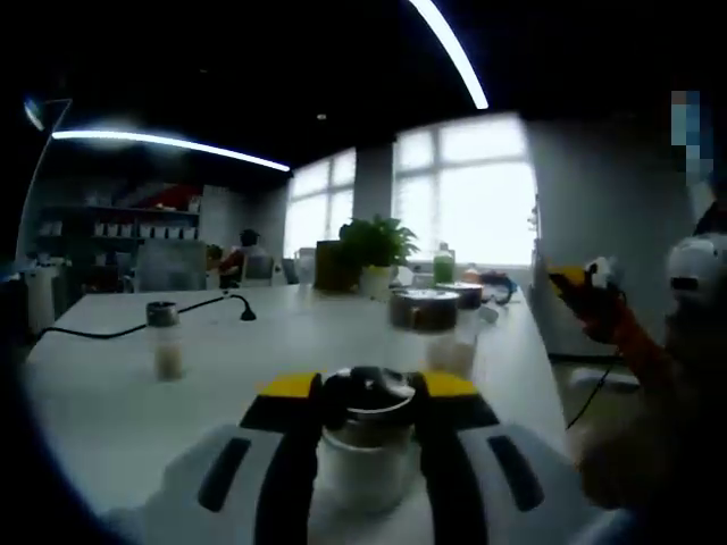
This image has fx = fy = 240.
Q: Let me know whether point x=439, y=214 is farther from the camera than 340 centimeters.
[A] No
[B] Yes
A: A
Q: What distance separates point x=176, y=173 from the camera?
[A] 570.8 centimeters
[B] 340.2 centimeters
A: B
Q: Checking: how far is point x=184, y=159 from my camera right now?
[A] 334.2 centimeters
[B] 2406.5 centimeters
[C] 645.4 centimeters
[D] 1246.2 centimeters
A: A
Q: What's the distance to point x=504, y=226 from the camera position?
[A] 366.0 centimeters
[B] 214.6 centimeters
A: B
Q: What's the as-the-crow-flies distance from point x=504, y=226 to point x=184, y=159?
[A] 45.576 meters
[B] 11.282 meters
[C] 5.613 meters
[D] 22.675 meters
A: C
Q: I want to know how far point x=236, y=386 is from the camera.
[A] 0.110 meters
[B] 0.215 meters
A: B
